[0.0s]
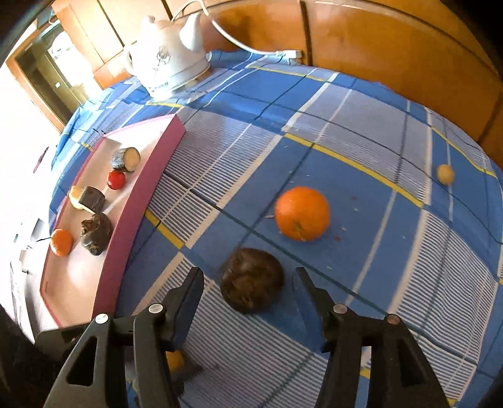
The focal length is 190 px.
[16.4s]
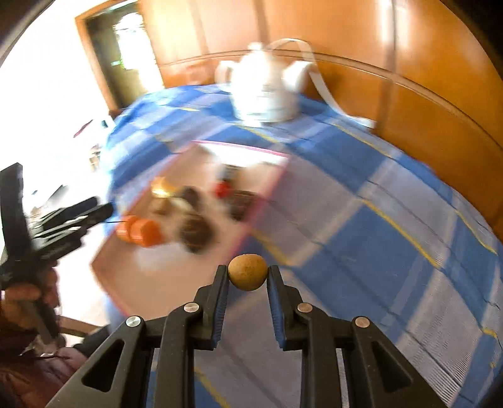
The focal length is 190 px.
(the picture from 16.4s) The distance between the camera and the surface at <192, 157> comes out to 13.9 inches.
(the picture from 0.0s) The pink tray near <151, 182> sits 7.4 inches from the camera.
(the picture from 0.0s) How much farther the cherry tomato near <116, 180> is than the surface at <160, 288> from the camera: 1.9 inches.
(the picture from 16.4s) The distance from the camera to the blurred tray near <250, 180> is 11.7 inches.
